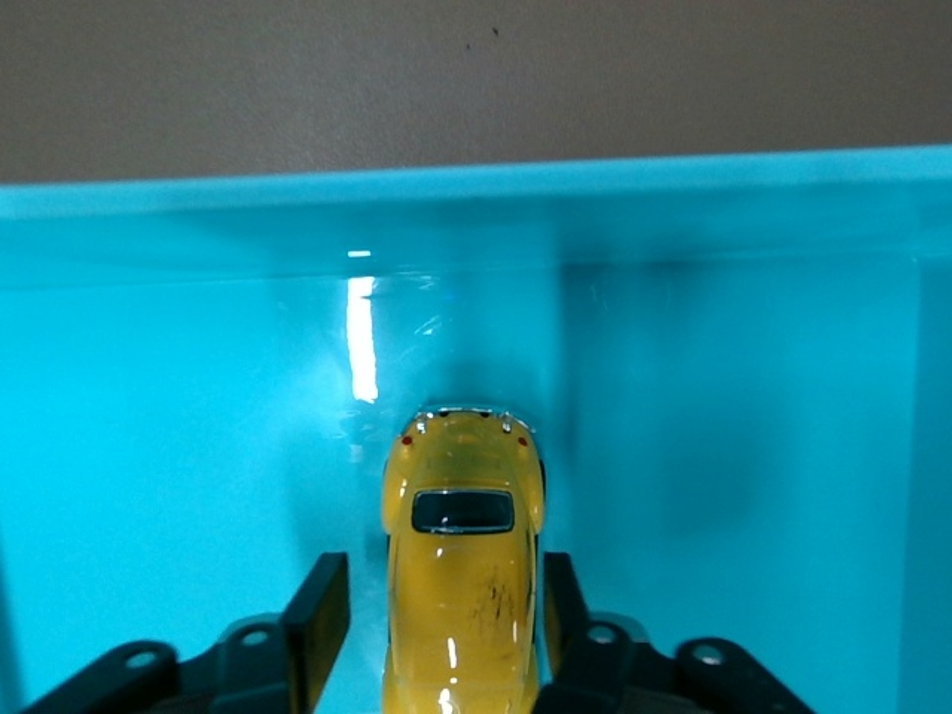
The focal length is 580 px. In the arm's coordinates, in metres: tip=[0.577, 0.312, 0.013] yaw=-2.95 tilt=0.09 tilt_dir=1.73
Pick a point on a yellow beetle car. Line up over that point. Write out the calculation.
Yellow beetle car: pixel (461, 571)
Going straight down, the gripper lands at: (444, 581)
Gap right in the image ≈ 0.006 m
Gap up in the image ≈ 0.017 m
Image right, in the arm's axes = (cos(yaw), sin(yaw)) = (cos(-2.95), sin(-2.95)) = (-0.982, -0.190)
Image up, in the arm's axes = (-sin(yaw), cos(yaw)) = (0.190, -0.982)
Move = gap right * image right + gap up * image up = 0.006 * (-0.982, -0.190) + 0.017 * (0.190, -0.982) = (-0.003, -0.018) m
Target = tip + move = (0.577, 0.312) + (-0.003, -0.018) = (0.574, 0.294) m
Length of the move = sqrt((-0.003)^2 + (-0.018)^2) = 0.018 m
Lined up before moving (within 0.02 m)? 0.018 < 0.02, so yes
